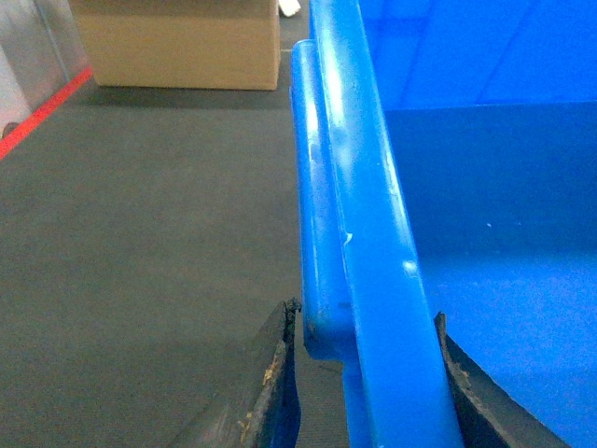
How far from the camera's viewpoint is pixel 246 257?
51.6cm

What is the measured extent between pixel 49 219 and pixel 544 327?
2.092ft

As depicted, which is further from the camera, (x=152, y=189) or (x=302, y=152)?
(x=152, y=189)

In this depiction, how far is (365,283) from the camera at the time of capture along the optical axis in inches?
2.93

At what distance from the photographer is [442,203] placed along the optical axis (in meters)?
0.278

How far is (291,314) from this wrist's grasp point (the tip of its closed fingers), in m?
0.013

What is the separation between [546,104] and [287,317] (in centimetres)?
31.4

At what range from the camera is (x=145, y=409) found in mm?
356

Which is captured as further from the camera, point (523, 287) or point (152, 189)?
point (152, 189)

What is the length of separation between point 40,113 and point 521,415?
3.493 feet

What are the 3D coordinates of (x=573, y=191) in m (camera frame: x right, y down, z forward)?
(0.197, -0.029, 0.278)

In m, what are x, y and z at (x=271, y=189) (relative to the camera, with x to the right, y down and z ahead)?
(-0.060, -0.071, 0.643)

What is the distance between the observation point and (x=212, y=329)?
42.5cm

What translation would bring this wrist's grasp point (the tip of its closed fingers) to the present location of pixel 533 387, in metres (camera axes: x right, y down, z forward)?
(0.120, 0.067, 0.114)

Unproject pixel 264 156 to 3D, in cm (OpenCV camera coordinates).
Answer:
(-8.3, -14.5, 73.0)

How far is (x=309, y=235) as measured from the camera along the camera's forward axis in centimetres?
8.8

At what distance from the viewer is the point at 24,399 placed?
36.0cm

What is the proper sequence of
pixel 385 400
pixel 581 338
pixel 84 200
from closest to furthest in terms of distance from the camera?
pixel 385 400
pixel 581 338
pixel 84 200

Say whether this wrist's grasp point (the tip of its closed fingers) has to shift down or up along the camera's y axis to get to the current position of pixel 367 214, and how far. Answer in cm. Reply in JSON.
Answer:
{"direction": "up", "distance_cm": 2.6}

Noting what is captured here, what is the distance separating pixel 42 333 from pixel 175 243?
7.39 inches

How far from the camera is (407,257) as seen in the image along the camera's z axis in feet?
0.250

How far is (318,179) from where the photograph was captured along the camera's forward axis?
3.73 inches

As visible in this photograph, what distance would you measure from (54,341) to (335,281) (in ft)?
1.465

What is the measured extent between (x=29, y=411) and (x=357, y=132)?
1.383 feet

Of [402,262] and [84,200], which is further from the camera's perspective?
[84,200]

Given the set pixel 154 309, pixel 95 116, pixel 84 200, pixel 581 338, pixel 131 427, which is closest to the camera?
pixel 581 338

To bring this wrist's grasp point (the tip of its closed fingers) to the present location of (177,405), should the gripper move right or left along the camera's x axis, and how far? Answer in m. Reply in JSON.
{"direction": "left", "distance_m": 0.132}
